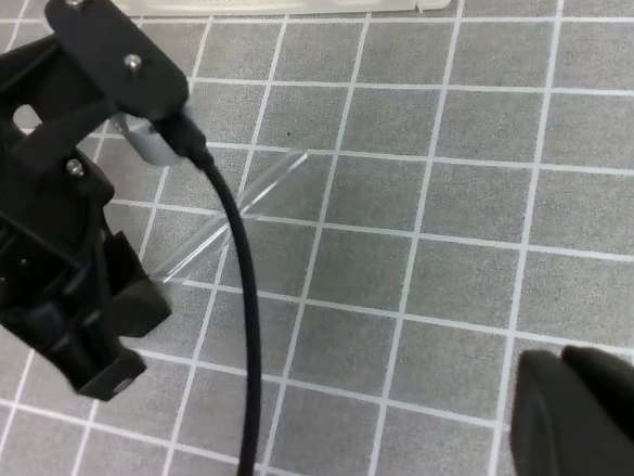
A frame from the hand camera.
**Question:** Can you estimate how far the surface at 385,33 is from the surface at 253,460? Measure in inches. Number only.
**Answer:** 8.7

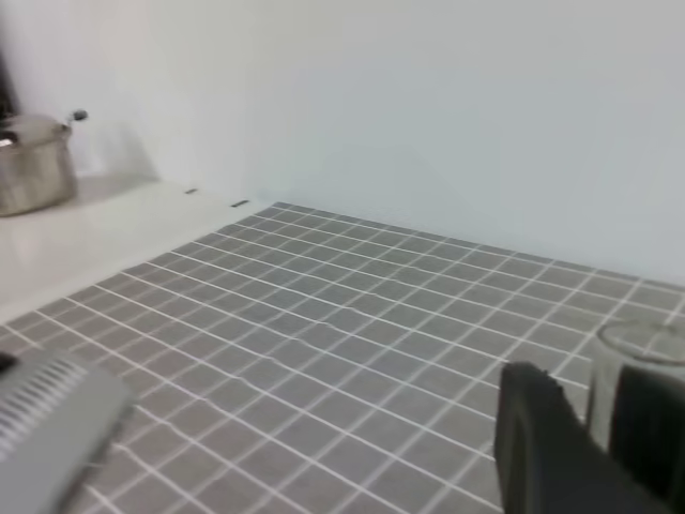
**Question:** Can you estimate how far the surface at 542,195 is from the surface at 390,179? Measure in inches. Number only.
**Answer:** 8.3

